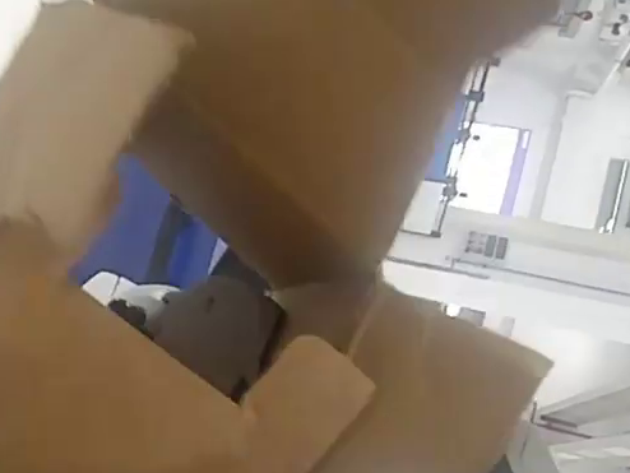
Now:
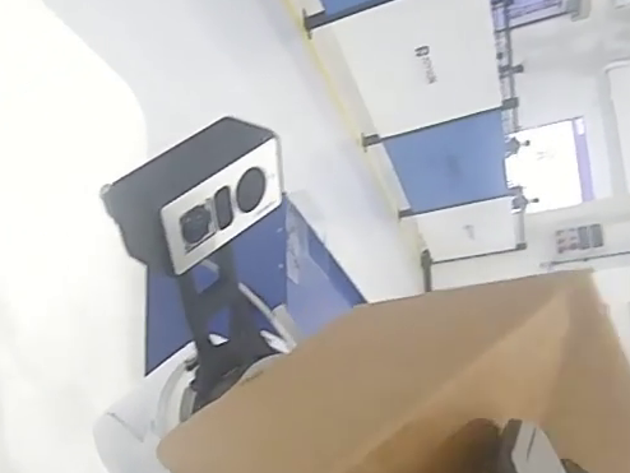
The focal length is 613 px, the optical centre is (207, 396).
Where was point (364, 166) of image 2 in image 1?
hidden
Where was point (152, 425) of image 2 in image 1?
hidden
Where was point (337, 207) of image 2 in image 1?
hidden
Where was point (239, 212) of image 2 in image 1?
hidden
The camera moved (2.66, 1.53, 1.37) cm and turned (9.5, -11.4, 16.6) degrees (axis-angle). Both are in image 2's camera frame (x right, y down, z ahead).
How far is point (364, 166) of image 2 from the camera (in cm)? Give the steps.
Match in image 1: hidden, so can't triangulate
Depth by eye ≈ 476.5 cm
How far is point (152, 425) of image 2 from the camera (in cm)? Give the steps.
Match in image 1: hidden, so can't triangulate
Depth by eye ≈ 33.7 cm
